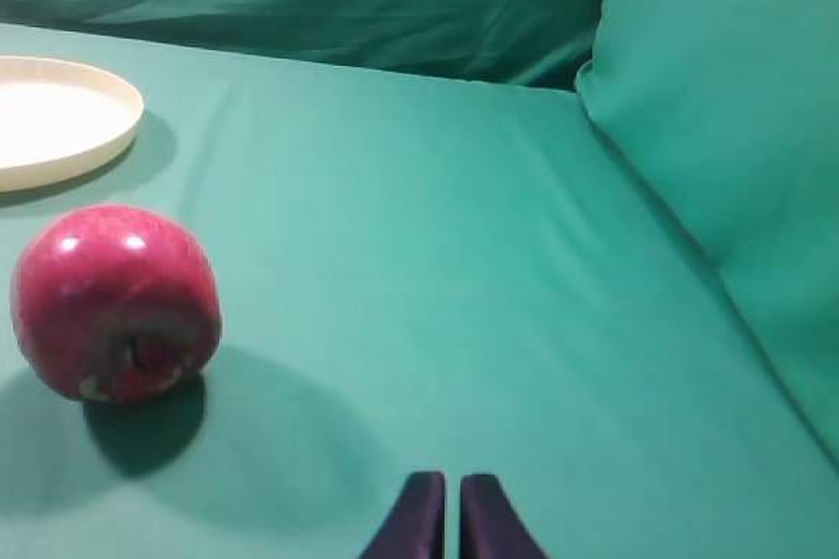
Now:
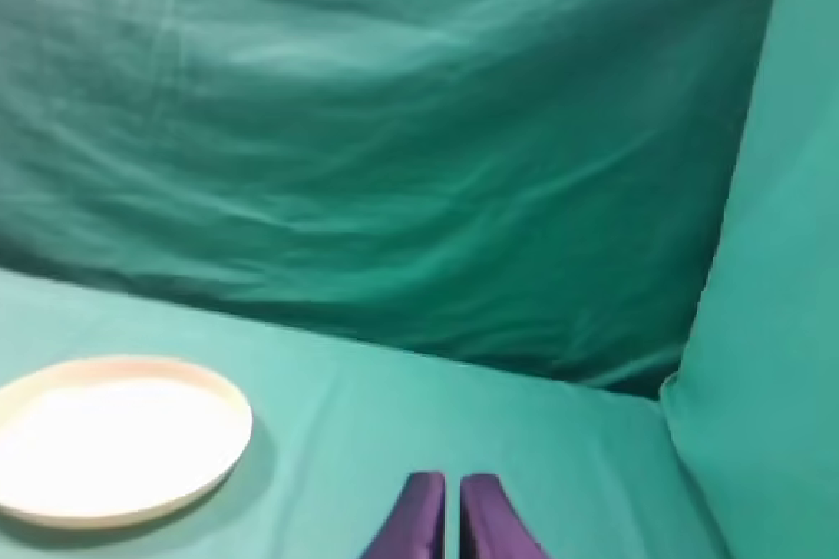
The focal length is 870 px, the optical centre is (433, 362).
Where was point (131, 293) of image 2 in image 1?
out of view
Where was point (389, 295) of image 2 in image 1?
[283, 1]
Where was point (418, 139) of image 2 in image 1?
out of view
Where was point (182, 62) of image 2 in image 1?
out of view
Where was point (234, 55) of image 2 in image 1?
out of view
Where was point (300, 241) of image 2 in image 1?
out of view
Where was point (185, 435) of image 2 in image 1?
[73, 123]
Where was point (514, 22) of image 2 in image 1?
out of view
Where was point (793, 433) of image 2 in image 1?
[714, 35]
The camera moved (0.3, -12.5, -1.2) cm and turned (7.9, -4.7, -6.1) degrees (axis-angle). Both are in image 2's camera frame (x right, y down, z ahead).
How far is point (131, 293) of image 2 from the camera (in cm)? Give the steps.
Match in image 1: out of view, so can't triangulate
Depth ≈ 68.9 cm
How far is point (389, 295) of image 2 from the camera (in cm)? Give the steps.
Match in image 1: (283, 1)
Lens distortion: small
Without the rotation = (283, 1) rotated by (-7.9, 4.7, 6.1) degrees = (392, 128)
Shift in y = 128 - 295 = -167 px
Pixels from centre = 128 - 362 = -234 px
Depth = (focal length * move down - pixels from centre * move ahead) / shift = (870 * (-12.5) - (-234) * (-1.2)) / (-167) = (-10875 - 280.8) / (-167) = -11155.8 / (-167) = 66.8 cm
